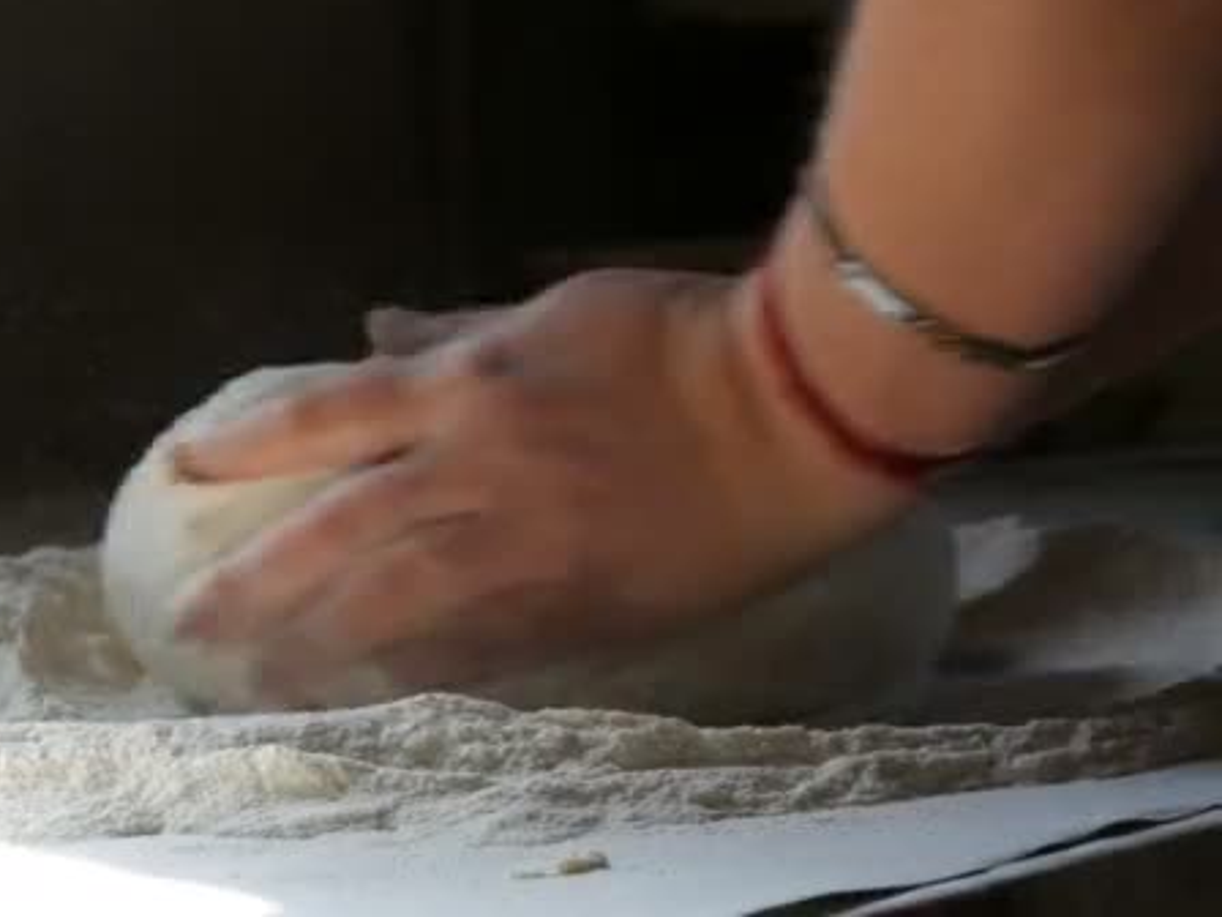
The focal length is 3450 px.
Give the 3D distance separating the dough near (683, 675) and the red string bracelet near (827, 413). (Unit: mm) 102 mm.
Find the bigger object: the dough or the white and black beaded bracelet near (917, 312). The dough.
I'm curious how long the red string bracelet near (827, 413) is. (Unit: mm) 65 mm.
